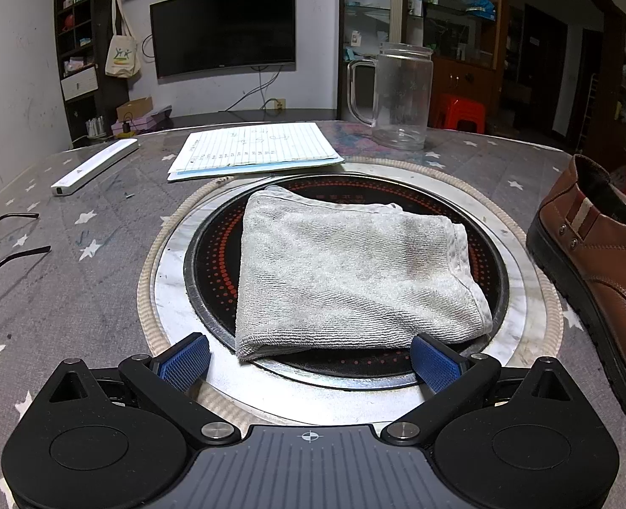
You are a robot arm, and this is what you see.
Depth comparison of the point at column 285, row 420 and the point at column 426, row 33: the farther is the point at column 426, row 33.
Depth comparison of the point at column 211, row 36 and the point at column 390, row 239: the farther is the point at column 211, row 36.
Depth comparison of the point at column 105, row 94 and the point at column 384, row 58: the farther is the point at column 105, row 94.
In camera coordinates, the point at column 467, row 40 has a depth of 1.97 metres.
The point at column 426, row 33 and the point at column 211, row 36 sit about 1.64 metres from each other.
